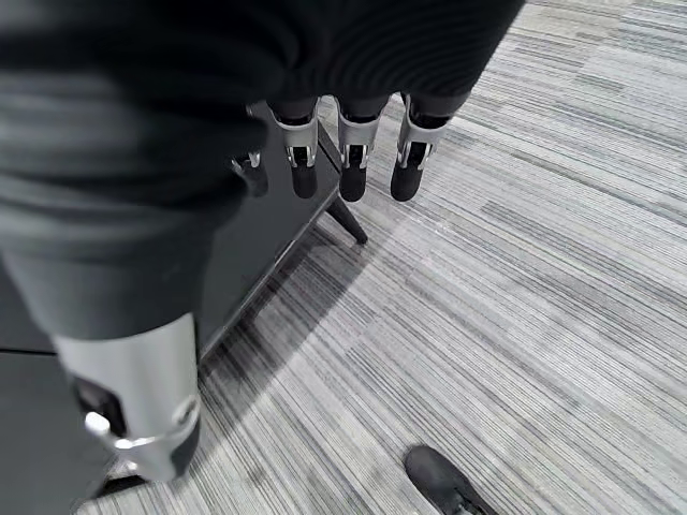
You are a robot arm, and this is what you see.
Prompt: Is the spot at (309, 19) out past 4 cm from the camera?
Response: Yes

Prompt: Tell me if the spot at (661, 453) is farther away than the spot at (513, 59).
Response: No

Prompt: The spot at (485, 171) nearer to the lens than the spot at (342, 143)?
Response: No

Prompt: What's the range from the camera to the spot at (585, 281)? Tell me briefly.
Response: The camera is 55.3 cm from the spot at (585, 281).

